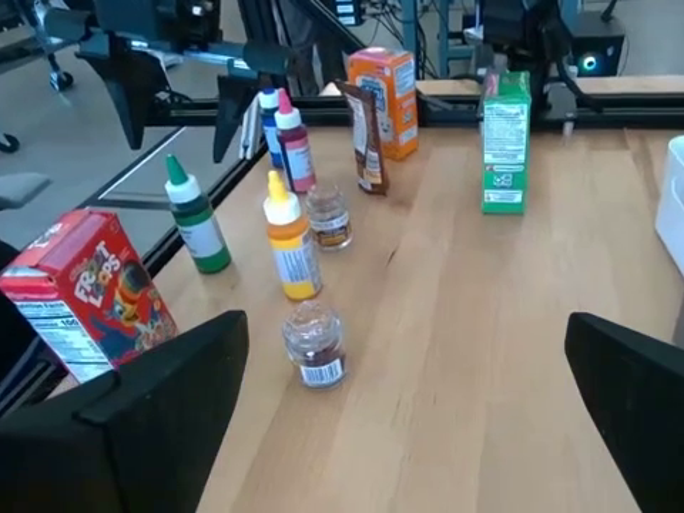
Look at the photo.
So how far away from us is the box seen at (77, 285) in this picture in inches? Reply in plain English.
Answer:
11.5 inches or so.
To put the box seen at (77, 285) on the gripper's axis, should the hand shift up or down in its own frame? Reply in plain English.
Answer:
Move down.
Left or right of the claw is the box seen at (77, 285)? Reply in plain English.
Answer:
Looks like left.
